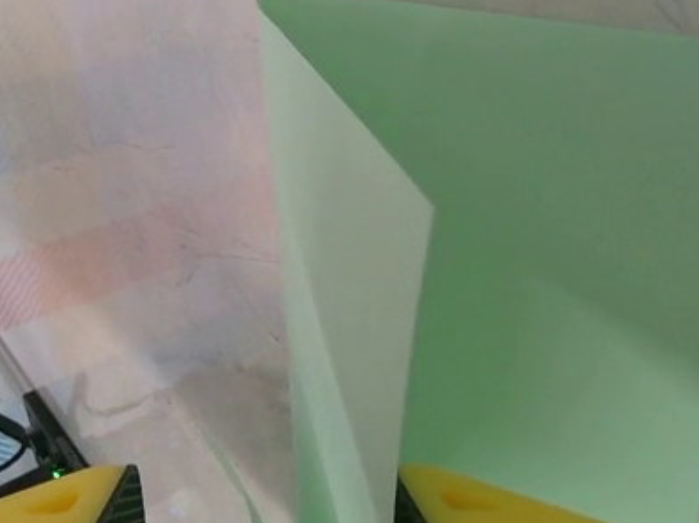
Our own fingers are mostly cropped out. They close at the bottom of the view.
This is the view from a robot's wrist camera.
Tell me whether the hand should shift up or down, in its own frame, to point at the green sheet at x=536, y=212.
up
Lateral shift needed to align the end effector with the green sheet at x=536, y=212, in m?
right 0.042
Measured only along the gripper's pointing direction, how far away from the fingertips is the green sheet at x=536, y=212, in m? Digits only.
0.029
